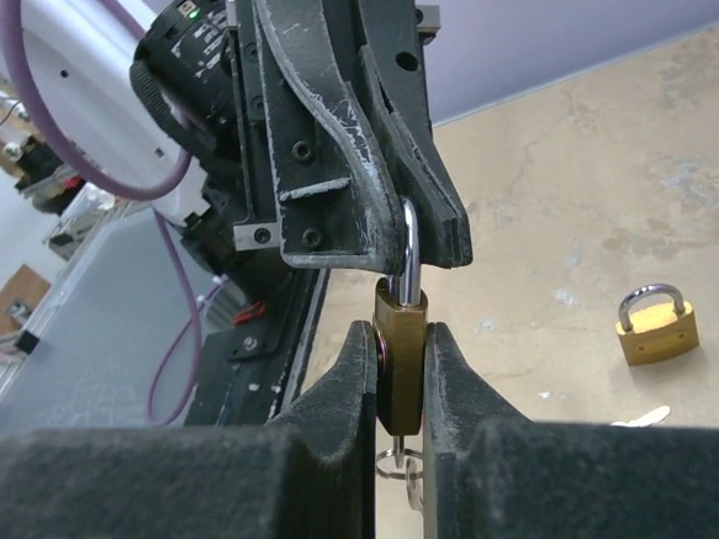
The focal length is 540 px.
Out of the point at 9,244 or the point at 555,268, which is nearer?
the point at 555,268

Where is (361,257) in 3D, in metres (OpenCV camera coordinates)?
(0.001, -0.004, 0.161)

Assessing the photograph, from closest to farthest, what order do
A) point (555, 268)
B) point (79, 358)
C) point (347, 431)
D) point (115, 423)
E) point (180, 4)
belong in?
point (347, 431) < point (180, 4) < point (555, 268) < point (115, 423) < point (79, 358)

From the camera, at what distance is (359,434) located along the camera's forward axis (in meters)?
0.080

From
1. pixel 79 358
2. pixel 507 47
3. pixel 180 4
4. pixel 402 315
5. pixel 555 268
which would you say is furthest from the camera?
pixel 79 358

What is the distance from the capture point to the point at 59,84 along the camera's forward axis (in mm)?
413

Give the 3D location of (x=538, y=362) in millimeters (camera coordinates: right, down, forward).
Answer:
(135, 70, 392)

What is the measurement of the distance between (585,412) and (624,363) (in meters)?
0.045

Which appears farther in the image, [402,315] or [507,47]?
[507,47]

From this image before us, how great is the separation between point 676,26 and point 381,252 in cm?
66.7

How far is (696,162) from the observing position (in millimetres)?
437

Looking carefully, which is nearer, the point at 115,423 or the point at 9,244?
the point at 115,423

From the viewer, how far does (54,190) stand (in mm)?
1715

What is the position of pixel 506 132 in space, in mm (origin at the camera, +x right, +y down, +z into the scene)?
(171, -159, 610)

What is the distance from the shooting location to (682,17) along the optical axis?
601mm

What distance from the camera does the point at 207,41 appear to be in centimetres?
24.5

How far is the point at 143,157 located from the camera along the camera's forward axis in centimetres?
44.6

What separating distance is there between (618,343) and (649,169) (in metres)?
0.186

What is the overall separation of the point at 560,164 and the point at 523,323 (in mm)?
195

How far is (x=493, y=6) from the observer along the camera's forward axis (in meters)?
0.634

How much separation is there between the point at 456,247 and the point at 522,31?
62.0cm

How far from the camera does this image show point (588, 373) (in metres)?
0.366

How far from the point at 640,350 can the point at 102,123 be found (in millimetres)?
429
